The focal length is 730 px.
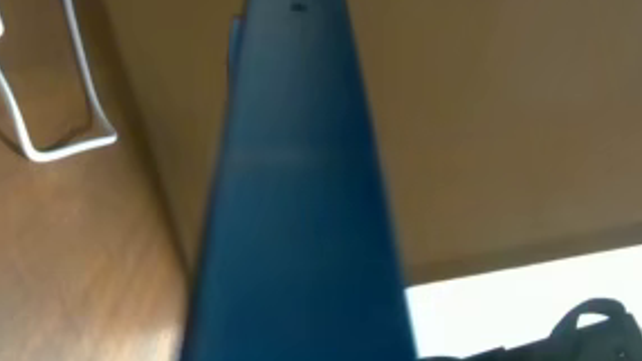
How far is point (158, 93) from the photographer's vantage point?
0.970 m

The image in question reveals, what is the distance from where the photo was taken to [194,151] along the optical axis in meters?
0.991

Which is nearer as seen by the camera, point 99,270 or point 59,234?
point 59,234

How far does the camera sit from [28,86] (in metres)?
0.641

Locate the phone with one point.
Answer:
(292, 263)

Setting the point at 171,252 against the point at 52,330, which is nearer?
the point at 52,330

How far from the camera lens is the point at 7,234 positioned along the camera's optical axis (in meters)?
0.538

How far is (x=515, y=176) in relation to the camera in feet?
3.249

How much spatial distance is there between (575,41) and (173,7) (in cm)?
51.3

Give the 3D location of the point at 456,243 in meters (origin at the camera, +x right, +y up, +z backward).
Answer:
(0.188, -0.088, -1.016)

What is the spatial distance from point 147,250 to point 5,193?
0.318m

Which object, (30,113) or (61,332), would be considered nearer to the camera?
(61,332)

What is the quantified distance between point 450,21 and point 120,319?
1.783 ft

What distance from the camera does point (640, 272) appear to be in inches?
117.74

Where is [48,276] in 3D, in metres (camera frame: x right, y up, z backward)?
(-0.223, -0.079, -0.587)

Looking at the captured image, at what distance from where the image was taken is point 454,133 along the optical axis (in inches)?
38.42

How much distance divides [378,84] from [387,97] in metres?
0.021

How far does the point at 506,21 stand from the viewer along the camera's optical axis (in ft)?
3.070
